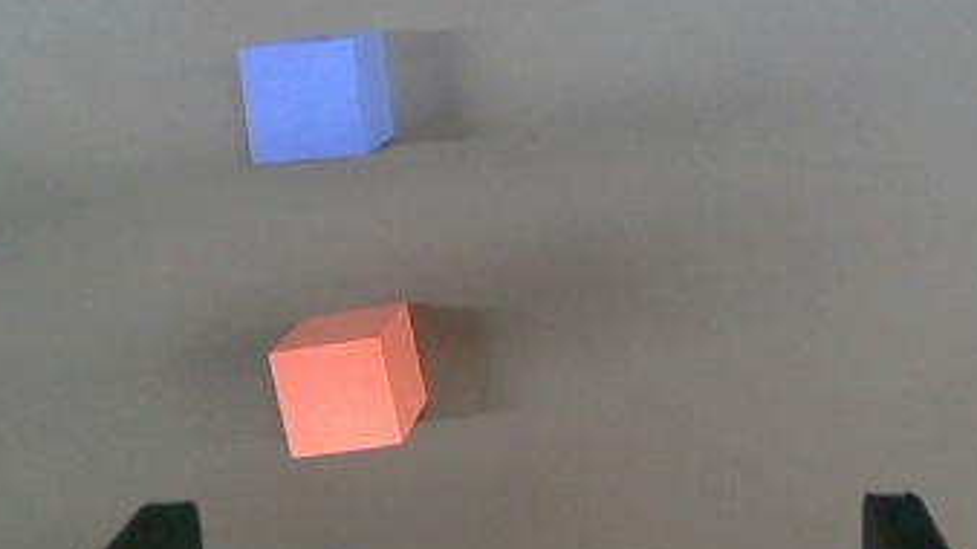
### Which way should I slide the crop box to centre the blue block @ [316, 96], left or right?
Left.

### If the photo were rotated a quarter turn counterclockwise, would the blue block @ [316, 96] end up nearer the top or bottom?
Bottom.

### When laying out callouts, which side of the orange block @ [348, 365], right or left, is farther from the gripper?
Left.

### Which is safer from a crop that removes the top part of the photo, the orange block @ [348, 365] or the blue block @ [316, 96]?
The orange block.

